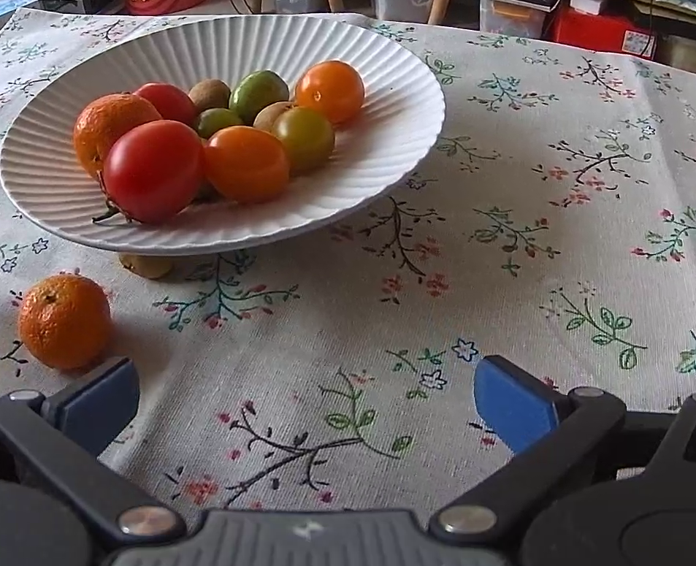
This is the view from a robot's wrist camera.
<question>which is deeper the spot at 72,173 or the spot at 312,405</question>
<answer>The spot at 72,173</answer>
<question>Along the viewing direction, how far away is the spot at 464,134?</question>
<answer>11 inches</answer>
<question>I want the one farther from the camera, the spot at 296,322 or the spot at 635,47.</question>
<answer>The spot at 635,47</answer>
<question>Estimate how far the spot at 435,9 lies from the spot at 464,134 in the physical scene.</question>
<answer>38 inches</answer>
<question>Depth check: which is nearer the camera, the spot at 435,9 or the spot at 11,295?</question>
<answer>The spot at 11,295</answer>
